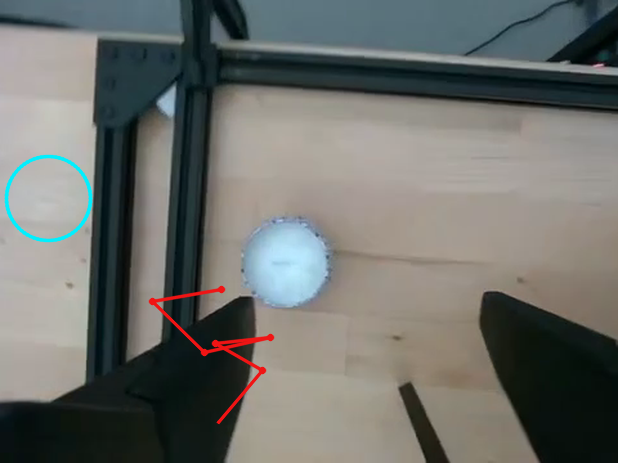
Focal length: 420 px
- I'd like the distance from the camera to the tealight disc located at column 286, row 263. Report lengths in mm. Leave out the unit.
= 259
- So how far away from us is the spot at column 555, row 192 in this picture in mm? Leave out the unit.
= 284
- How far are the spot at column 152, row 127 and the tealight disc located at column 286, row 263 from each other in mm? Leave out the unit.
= 149
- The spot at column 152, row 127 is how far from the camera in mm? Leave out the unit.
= 312
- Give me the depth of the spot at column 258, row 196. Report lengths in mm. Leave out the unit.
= 308
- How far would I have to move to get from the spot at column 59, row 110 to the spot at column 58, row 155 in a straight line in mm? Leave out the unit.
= 33
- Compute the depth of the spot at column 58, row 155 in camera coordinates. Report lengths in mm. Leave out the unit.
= 321
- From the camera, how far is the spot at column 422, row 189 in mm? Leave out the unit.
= 294
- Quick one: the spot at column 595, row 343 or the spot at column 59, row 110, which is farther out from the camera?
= spot at column 59, row 110
